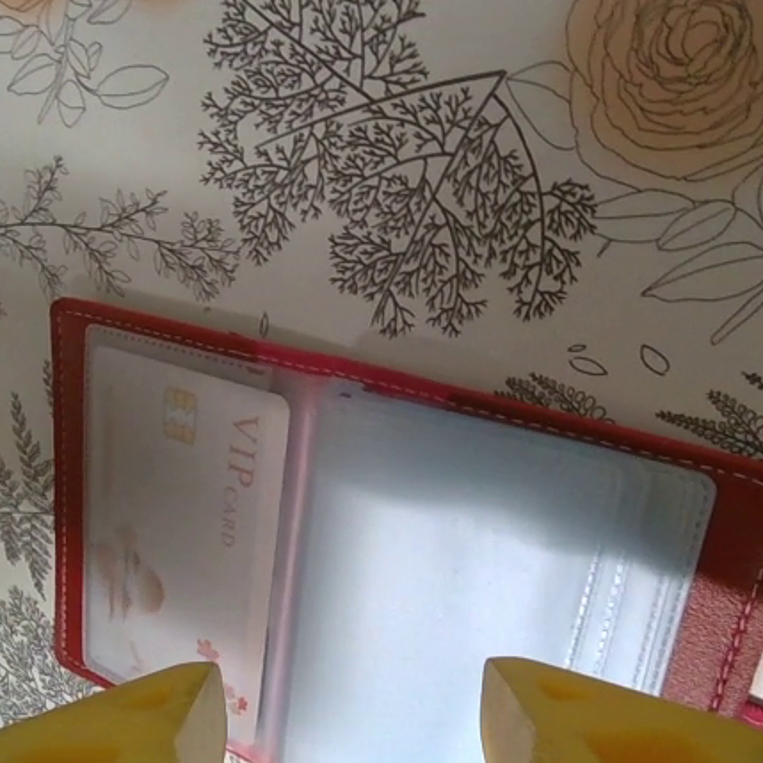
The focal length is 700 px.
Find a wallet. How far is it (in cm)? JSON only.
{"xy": [337, 529], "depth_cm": 13.8}
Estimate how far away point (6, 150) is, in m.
0.171
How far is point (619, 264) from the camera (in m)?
0.110
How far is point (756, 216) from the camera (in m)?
0.099
